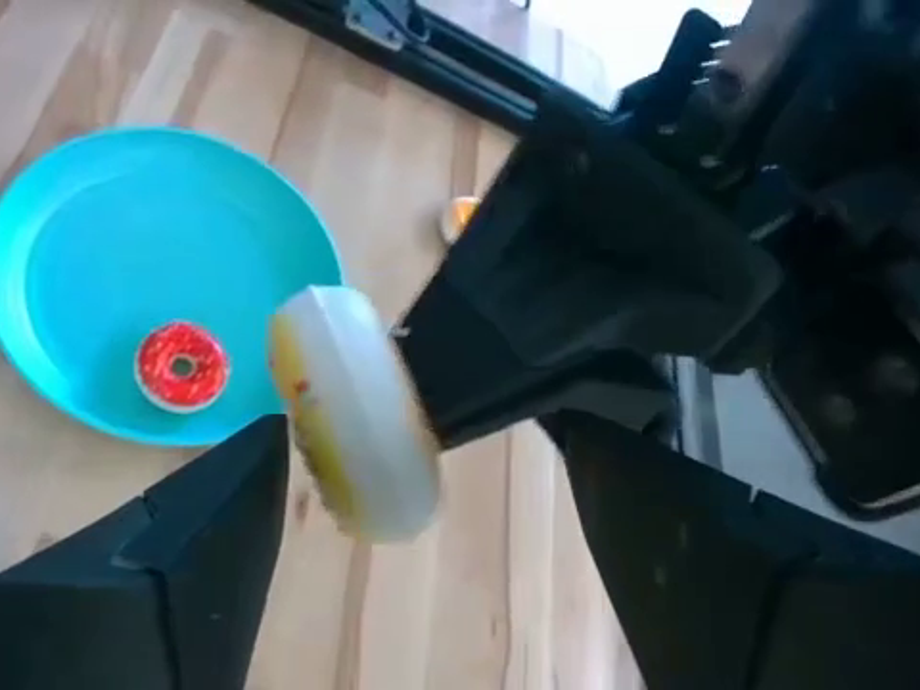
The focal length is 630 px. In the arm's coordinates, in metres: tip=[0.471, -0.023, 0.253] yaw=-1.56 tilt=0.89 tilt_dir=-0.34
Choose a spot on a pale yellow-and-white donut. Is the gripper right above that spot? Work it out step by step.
Pale yellow-and-white donut: pixel (351, 411)
Spot straight below the gripper: (444, 447)
Gap right in the picture ≈ -0.021 m
Gap up in the picture ≈ 0.000 m
Picture right, in the arm's axes = (cos(yaw), sin(yaw)) = (cos(-1.56), sin(-1.56)) = (0.011, -1.000)
Picture up, in the arm's axes = (-sin(yaw), cos(yaw)) = (1.000, 0.011)
Move = gap right × picture right + gap up × picture up = -0.021 × (0.011, -1.000) + 0.000 × (1.000, 0.011) = (0.000, 0.021) m
Goal = tip + move = (0.471, -0.023) + (0.000, 0.021) = (0.471, -0.002) m
Length of the move = √(0.000² + 0.021²) = 0.021 m
Lined up (within 0.02 m)? 0.021 ≥ 0.02, so no
